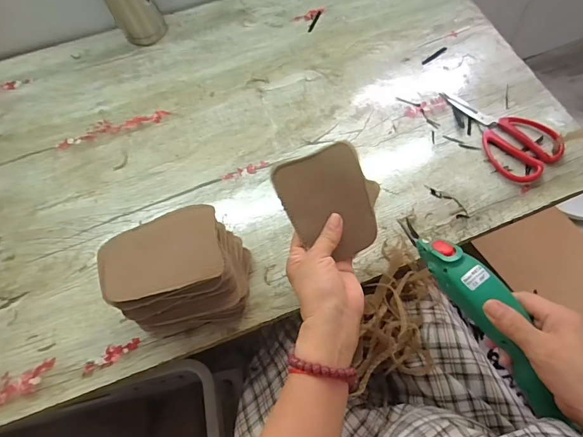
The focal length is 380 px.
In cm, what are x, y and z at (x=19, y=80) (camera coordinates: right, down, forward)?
(-45.4, -23.3, 72.3)

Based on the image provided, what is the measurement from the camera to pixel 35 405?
45.3 centimetres

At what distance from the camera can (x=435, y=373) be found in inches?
16.18

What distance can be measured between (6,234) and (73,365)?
0.748 ft

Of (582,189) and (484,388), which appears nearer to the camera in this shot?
(484,388)

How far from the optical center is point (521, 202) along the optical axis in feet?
1.571

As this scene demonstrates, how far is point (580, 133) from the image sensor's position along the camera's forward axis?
503 mm

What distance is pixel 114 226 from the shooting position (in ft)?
1.821

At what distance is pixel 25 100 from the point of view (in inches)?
27.46

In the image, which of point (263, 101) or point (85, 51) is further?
point (85, 51)

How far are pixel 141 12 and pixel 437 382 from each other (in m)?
0.722

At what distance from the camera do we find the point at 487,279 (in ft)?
1.103

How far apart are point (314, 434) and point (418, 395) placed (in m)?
0.185

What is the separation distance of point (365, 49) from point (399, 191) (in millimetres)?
283

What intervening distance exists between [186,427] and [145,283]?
1.225 ft

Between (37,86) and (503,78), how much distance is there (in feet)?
2.531

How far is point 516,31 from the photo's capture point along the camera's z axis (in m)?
1.060

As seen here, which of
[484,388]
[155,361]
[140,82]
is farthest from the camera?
[140,82]

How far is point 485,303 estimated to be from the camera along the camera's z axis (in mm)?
320

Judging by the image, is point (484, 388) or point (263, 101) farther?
point (263, 101)

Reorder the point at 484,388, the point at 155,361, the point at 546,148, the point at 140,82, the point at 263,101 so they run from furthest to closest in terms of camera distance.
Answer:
the point at 140,82 → the point at 263,101 → the point at 546,148 → the point at 155,361 → the point at 484,388

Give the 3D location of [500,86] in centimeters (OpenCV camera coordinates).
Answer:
(33.3, -20.8, 57.3)

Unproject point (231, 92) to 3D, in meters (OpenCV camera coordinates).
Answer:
(-0.091, -0.202, 0.644)
